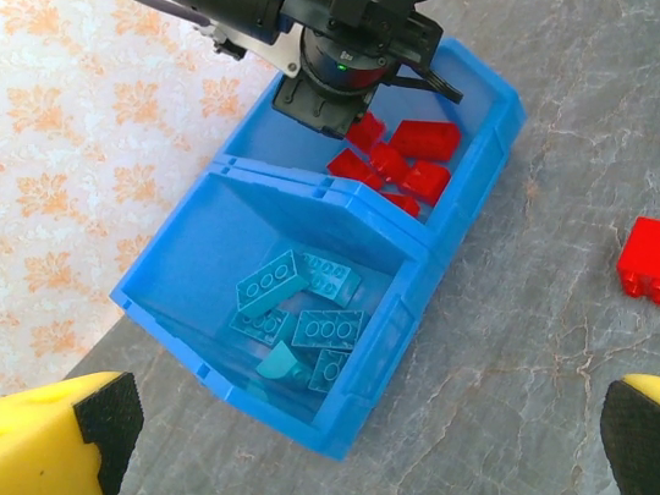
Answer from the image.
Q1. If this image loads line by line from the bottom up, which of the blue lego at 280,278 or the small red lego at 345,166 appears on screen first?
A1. the blue lego

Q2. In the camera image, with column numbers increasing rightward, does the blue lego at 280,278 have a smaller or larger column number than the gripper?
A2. smaller

